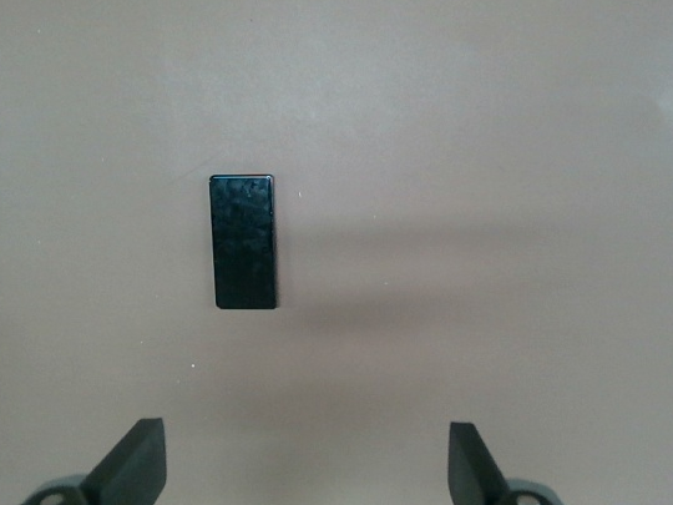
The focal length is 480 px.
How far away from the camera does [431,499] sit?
2.055ft

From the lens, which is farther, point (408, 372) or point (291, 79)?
point (408, 372)

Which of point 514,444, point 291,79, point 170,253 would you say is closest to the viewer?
point 291,79

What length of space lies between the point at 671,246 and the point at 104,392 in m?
0.713

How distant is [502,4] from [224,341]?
0.495 meters

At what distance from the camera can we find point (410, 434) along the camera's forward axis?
0.609m

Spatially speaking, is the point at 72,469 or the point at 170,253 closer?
the point at 170,253

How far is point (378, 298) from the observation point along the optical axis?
57.7 cm

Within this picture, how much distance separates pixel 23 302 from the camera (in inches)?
22.98

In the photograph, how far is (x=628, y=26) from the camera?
0.516m

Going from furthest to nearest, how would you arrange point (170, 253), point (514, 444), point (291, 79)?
point (514, 444) > point (170, 253) > point (291, 79)

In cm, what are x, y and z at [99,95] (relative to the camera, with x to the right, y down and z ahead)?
(-26.4, -17.5, 53.8)

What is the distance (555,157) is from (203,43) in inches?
16.19

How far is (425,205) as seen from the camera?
21.88 inches

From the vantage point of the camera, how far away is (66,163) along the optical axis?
0.553m

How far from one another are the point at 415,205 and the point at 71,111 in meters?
0.402

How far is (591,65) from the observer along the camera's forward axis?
1.721ft

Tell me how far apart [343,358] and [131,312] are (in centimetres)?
26.3

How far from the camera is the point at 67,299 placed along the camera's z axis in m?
0.583

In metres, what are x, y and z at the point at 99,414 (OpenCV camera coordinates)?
(-0.301, 0.206, 0.610)

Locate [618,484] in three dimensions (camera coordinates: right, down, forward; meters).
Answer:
(0.371, 0.305, 0.619)

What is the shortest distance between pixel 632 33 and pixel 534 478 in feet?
1.793
